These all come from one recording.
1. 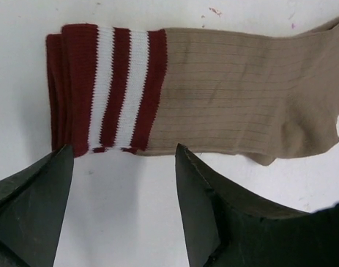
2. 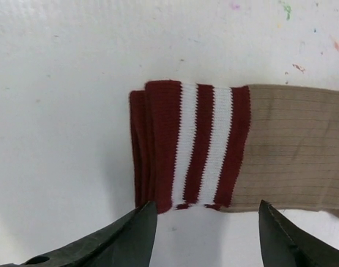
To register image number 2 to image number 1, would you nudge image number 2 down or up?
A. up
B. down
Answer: A
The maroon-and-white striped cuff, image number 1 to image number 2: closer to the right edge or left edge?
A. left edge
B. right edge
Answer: B
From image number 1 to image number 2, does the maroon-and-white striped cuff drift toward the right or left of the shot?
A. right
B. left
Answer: A
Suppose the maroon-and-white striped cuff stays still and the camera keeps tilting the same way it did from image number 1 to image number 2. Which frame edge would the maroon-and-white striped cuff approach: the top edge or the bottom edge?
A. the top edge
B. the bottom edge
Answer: B
